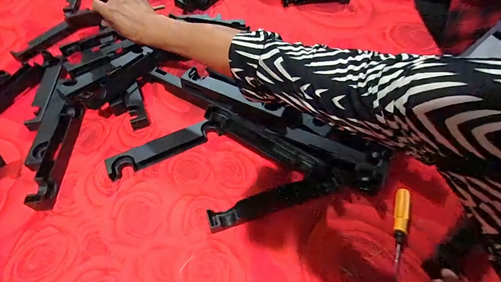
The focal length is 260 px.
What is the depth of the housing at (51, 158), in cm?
41.4
